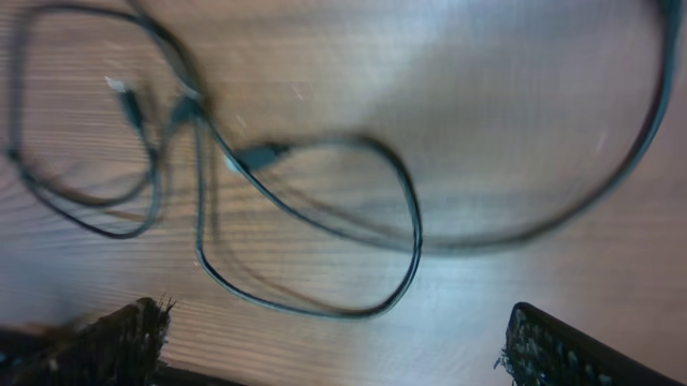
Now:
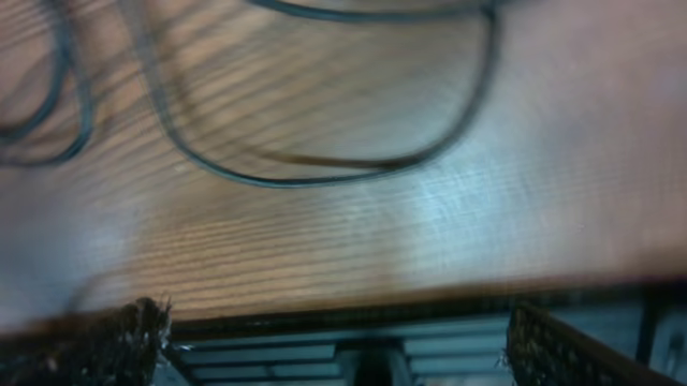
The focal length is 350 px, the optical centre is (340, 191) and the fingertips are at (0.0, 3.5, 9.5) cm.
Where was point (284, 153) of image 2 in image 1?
[269, 280]
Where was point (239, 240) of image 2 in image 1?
[219, 322]
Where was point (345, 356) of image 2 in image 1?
out of view
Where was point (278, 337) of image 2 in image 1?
out of view
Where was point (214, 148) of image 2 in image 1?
[222, 260]
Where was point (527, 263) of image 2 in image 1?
out of view
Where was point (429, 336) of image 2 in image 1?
out of view
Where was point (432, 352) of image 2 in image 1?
out of view
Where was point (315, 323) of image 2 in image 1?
out of view
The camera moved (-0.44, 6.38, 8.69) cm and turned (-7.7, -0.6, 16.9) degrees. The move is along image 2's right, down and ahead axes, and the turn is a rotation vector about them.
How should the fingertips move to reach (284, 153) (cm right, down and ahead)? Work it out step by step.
Same point in image 1: (269, 280)
Lens distortion: small
With the camera's turn undone = (269, 280) rotated by (7.7, 0.6, -16.9) degrees = (296, 247)
Shift in y = 247 − 153 = 94 px
Pixels from centre = 247 − 191 = 56 px
Depth = (focal length × move down − pixels from centre × move ahead) / shift = (350 × 6.38 − 56 × 8.69) / 94 = (2233 − 486.64) / 94 = 1746.36 / 94 = 18.6 cm
Right of the camera = (x − centre x) × depth / focal length = (284 − 340) × 18.6 / 350 = -3.0 cm
Down from the camera = (y − centre y) × depth / focal length = (153 − 191) × 18.6 / 350 = -2.0 cm
From the fingertips = (right, down, depth) − fingertips = (-3.0, -2.0, 18.6) − (0.0, 3.5, 9.5) = (-3.0, -5.5, 9.1) cm
Is that point where the fingertips would close? no
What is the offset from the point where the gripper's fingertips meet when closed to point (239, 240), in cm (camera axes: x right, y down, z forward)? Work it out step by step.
Same point in image 1: (219, 322)
Lens distortion: small
With the camera's turn undone = (219, 322) rotated by (7.7, 0.6, -16.9) degrees = (263, 298)
Shift in y = 298 − 240 = 58 px
Pixels from centre = 298 − 191 = 107 px
Depth = (focal length × move down − pixels from centre × move ahead) / shift = (350 × 6.38 − 107 × 8.69) / 58 = (2233 − 929.83) / 58 = 1303.17 / 58 = 22.5 cm
Right of the camera = (x − centre x) × depth / focal length = (239 − 340) × 22.5 / 350 = -6.5 cm
Down from the camera = (y − centre y) × depth / focal length = (240 − 191) × 22.5 / 350 = 3.1 cm
From the fingertips = (right, down, depth) − fingertips = (-6.5, 3.1, 22.5) − (0.0, 3.5, 9.5) = (-6.5, -0.4, 13.0) cm
Is that point where the fingertips would close? no
